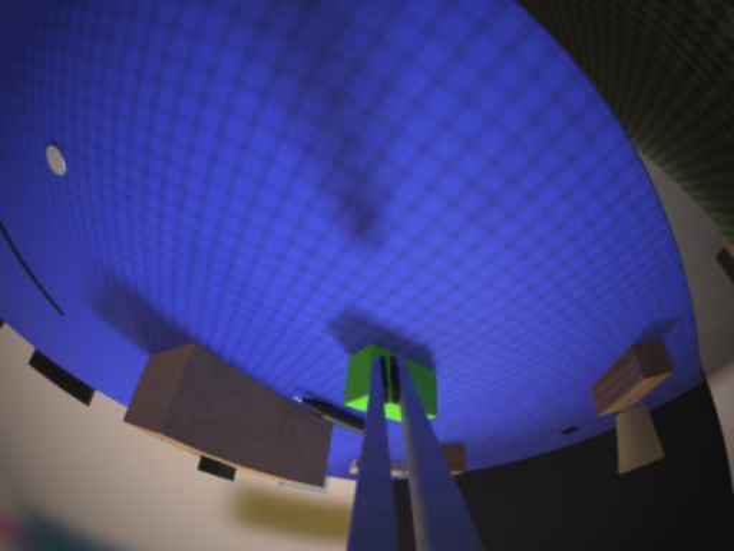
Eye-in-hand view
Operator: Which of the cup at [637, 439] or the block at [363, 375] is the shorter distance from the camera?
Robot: block
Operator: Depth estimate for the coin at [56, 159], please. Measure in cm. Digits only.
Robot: 9.2
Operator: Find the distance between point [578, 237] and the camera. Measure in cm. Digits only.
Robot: 10.9
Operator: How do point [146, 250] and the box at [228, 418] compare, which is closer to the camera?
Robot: point [146, 250]
